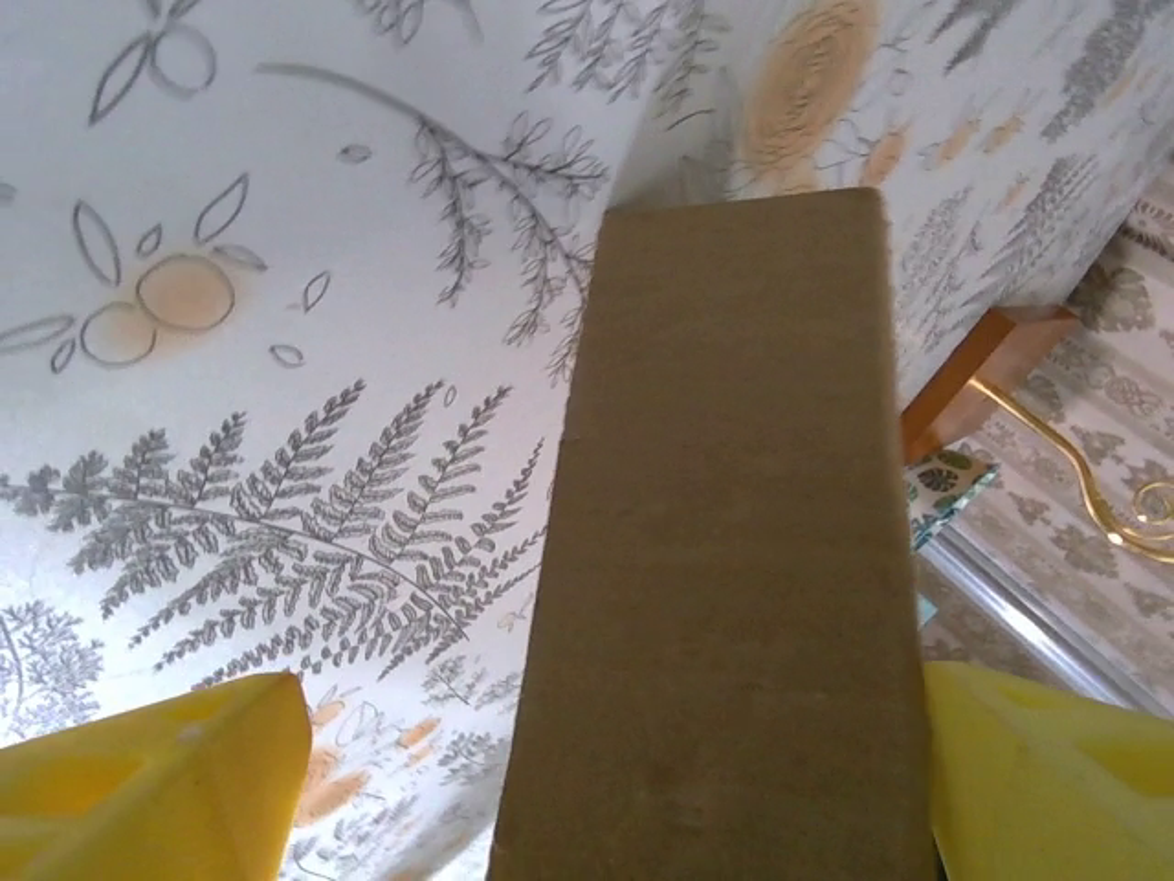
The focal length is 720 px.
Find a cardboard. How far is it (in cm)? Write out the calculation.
Position in the image: (723, 707)
Edge pixels: (549, 535), (907, 535)
Size in the image = 907 − 549 = 358 px
Physical size ≈ 4.9 cm
Depth = focal length × physical size / size in the image = 720 × 4.9 / 358 = 9.9 cm
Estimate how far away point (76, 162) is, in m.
0.08
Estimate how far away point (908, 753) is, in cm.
8.5
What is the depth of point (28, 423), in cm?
9.4
